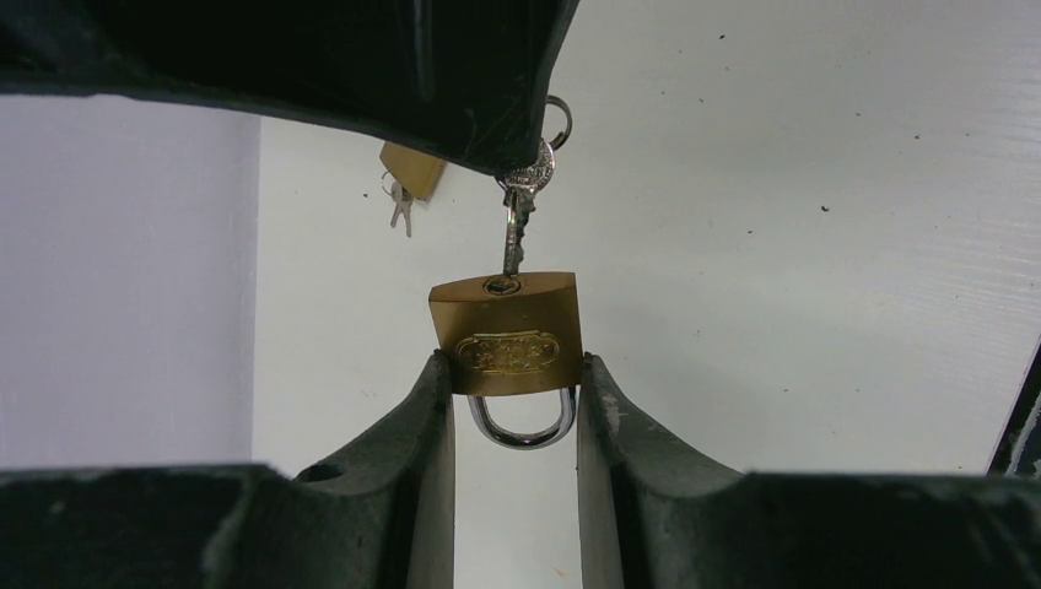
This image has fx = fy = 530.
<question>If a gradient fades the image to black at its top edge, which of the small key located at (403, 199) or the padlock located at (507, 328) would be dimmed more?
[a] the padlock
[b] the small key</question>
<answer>[b]</answer>
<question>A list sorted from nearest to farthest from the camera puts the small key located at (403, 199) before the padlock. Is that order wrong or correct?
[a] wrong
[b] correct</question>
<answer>[a]</answer>
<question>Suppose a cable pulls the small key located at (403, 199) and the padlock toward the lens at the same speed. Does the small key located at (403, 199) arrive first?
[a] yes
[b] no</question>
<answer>[b]</answer>
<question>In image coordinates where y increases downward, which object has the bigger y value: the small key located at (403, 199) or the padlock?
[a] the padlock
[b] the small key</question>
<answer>[a]</answer>
